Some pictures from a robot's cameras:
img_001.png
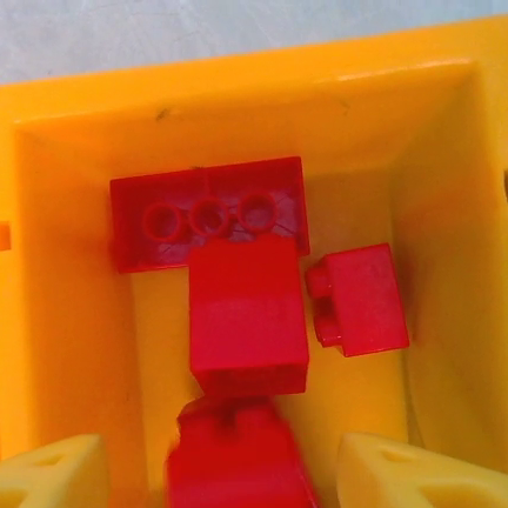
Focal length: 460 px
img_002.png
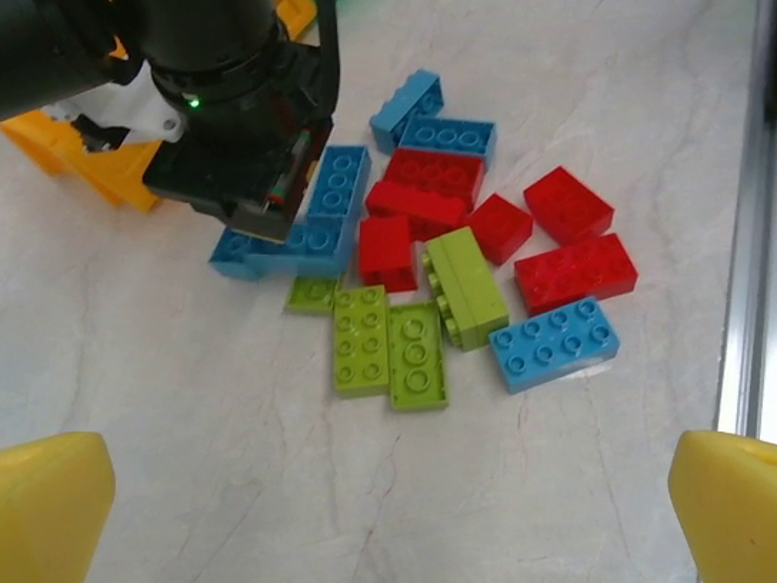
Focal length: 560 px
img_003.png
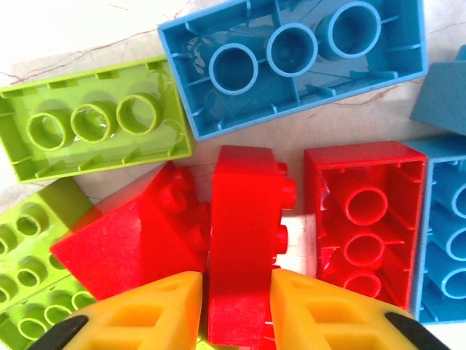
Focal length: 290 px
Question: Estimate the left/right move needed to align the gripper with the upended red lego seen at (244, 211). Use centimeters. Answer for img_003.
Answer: 0.3 right

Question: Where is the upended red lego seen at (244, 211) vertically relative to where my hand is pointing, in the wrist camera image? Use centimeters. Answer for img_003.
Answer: 2.7 up

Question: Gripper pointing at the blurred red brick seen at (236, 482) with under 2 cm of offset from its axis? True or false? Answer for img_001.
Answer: false

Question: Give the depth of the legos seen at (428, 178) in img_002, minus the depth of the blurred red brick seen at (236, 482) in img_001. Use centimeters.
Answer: 25.1

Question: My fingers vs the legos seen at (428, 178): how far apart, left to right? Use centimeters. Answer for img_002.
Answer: 2.9 right

